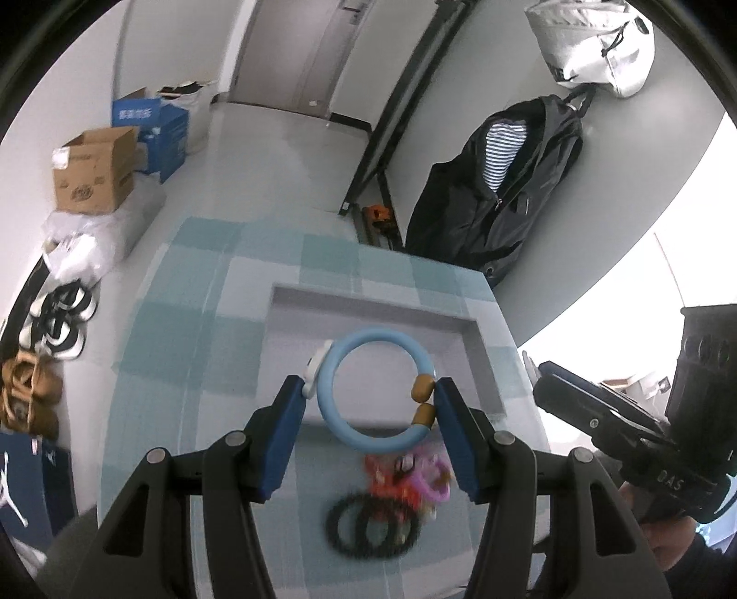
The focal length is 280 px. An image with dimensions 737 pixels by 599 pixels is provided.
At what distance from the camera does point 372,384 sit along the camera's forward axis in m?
0.241

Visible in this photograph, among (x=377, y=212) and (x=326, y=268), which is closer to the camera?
(x=326, y=268)

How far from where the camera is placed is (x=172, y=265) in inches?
9.01

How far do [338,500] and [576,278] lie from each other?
456mm

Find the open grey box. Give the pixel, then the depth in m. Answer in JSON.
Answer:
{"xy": [295, 323], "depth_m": 0.234}

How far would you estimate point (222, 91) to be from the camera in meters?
1.509

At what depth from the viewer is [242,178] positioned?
1046 millimetres

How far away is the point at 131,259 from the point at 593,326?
3.698 feet

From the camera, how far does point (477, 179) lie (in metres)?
0.362

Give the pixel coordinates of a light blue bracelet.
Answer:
[375, 387]

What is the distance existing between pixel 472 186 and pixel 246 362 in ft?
1.325

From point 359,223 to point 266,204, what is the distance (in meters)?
0.379

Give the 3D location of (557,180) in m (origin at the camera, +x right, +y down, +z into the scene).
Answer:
(0.314, -0.222, 0.355)

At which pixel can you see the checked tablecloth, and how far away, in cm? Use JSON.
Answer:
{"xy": [184, 332], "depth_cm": 20.1}

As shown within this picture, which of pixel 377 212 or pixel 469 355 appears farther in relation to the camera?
pixel 377 212

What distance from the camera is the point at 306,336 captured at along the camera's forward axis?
244 mm

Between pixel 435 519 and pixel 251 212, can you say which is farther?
pixel 251 212

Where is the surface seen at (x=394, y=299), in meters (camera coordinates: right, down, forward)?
(0.029, -0.017, 0.319)

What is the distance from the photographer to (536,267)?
1.488ft

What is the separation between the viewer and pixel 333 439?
0.662 ft
